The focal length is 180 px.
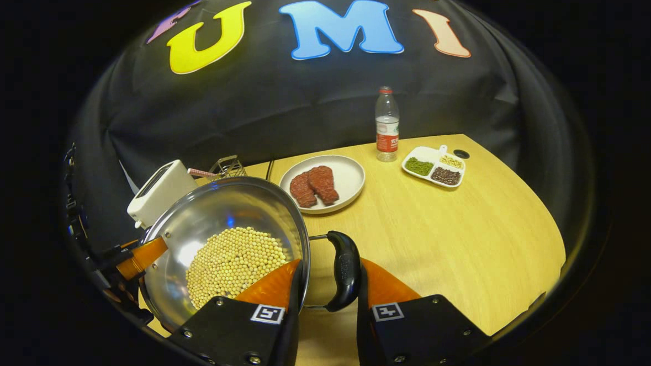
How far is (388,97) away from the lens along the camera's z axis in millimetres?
364

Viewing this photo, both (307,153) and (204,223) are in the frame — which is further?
(307,153)

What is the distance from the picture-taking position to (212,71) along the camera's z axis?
13.72 inches

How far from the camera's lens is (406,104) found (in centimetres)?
47.1

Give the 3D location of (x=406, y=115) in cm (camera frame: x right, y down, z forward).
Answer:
(26.4, -25.0, 49.6)

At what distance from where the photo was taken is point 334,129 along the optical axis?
0.53m

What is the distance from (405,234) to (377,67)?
1.651 feet

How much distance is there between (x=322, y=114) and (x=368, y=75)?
19.8cm

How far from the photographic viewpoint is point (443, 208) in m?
0.30

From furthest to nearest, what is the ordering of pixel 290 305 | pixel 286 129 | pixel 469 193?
1. pixel 286 129
2. pixel 469 193
3. pixel 290 305

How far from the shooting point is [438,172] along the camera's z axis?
1.226ft

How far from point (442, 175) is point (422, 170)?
0.05 meters

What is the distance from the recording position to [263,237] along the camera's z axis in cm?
20.7

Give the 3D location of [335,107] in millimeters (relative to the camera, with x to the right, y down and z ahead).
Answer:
(30, -254, 481)

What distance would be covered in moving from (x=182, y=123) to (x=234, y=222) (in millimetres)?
516

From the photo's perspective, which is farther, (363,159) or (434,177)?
(363,159)

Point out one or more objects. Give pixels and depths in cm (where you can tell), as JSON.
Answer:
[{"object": "water bottle", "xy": [387, 126]}, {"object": "wooden table", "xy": [466, 233], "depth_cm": 24.0}, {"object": "pot", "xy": [218, 217], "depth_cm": 23.0}]

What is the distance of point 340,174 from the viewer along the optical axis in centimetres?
44.6
